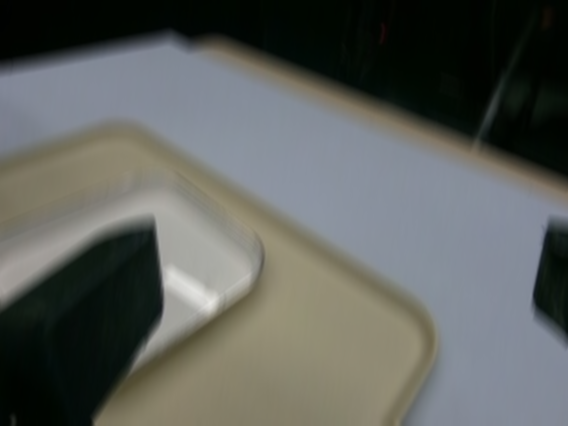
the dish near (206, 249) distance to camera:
304 mm
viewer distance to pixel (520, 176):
440 mm
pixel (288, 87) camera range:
574 mm
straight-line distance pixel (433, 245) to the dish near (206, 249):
192 mm
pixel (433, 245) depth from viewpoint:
329 mm
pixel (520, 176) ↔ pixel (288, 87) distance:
338 mm
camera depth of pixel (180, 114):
468 mm
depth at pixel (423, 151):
447 mm
